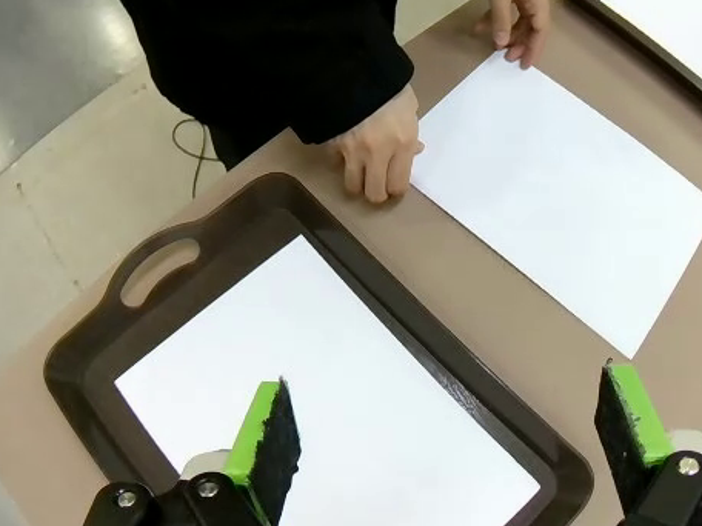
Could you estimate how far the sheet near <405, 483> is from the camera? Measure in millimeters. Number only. 404
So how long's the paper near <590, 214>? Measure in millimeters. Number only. 302
